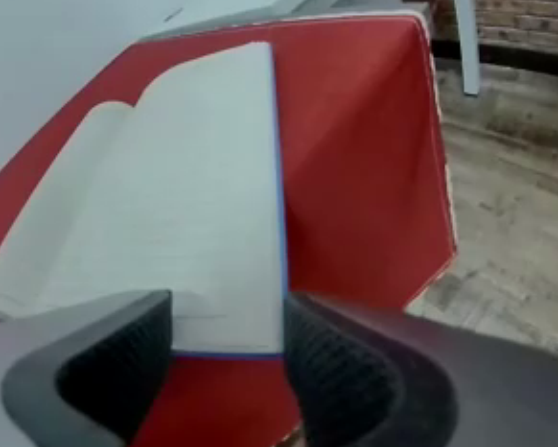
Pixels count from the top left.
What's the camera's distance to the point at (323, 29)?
about 19.7 centimetres

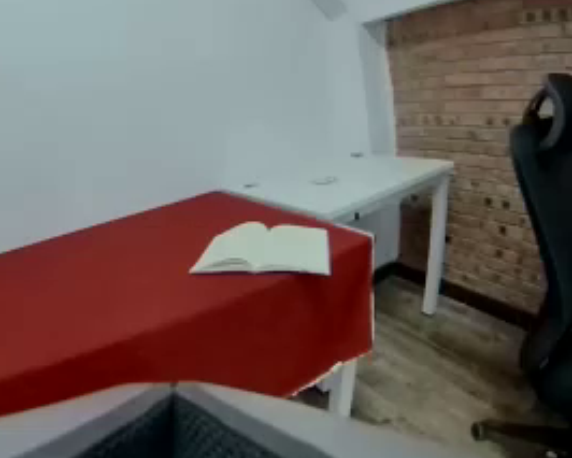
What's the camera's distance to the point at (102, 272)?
about 72.5 centimetres

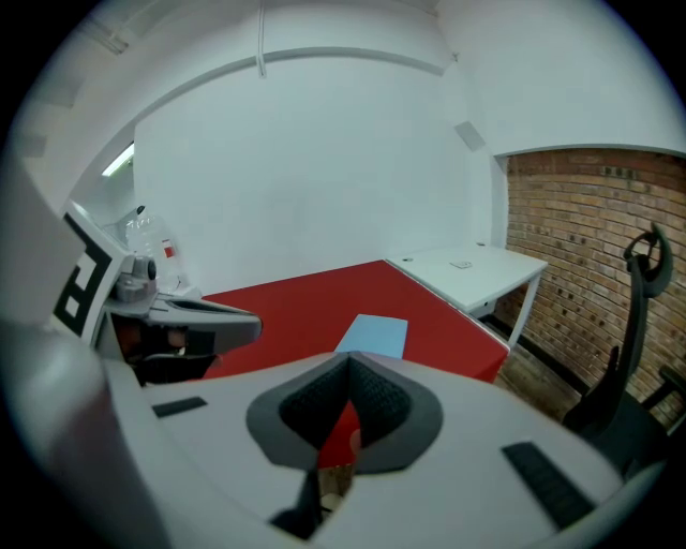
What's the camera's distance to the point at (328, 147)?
about 73.7 centimetres

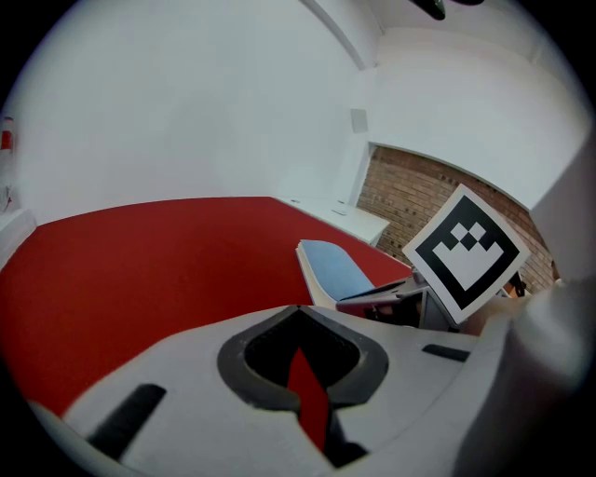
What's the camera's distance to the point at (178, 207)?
about 40.7 centimetres

